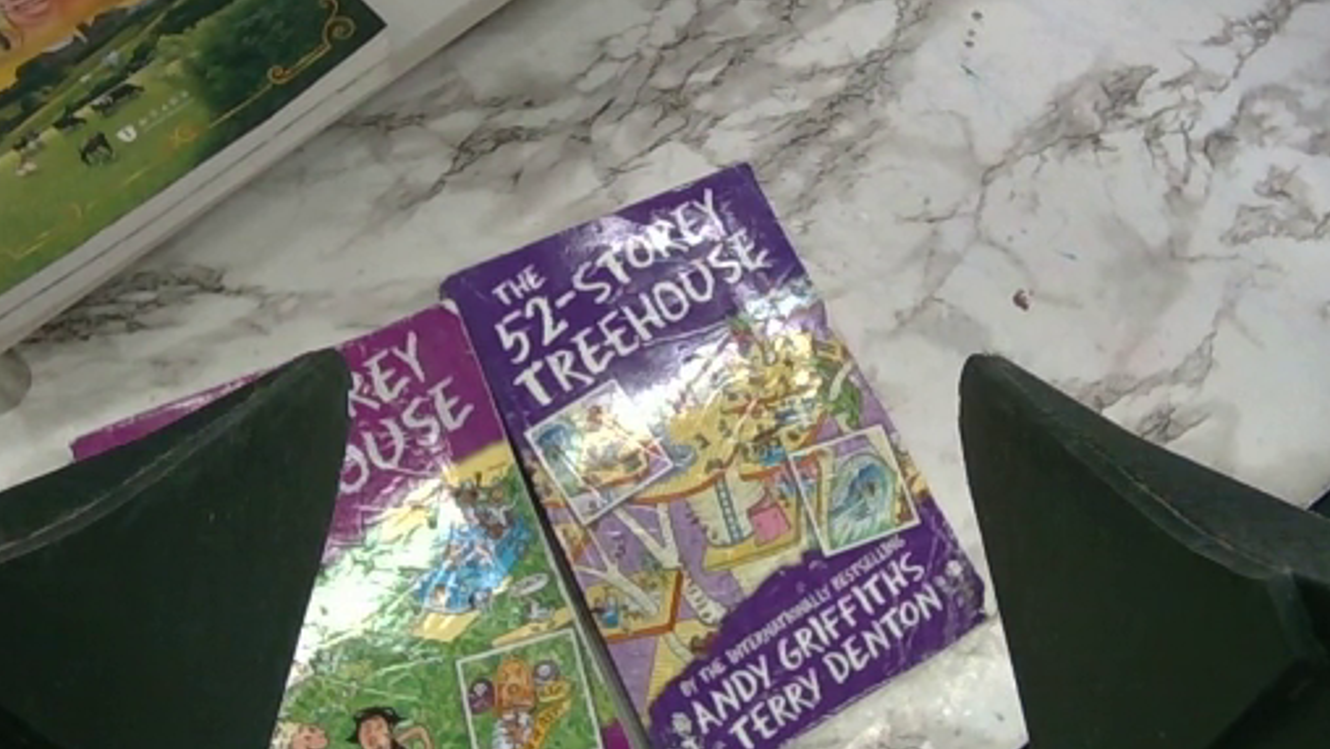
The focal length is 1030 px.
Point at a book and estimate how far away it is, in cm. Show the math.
Location: (771, 564)
Endpoints: (603, 217), (837, 709)
Apparent size = √((837 - 603)² + (709 - 217)²) = 545 px
Actual size ≈ 19.4 cm
Depth = focal length × actual size / apparent size = 1030 × 19.4 / 545 = 36.7 cm
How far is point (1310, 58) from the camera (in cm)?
56.5
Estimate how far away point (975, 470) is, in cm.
14.1
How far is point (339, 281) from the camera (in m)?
0.390
